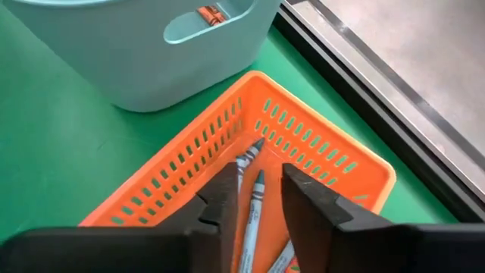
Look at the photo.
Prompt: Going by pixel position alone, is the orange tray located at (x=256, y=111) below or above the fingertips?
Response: above

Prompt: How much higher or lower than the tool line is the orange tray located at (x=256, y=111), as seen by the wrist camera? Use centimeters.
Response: 0.7 centimetres up

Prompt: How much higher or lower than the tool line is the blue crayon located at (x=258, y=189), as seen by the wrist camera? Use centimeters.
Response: 4.5 centimetres down

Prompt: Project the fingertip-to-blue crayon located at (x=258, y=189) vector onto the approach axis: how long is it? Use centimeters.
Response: 5.9 centimetres

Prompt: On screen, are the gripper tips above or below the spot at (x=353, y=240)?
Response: above

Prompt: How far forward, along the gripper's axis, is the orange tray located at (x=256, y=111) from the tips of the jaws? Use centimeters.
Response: 8.6 centimetres

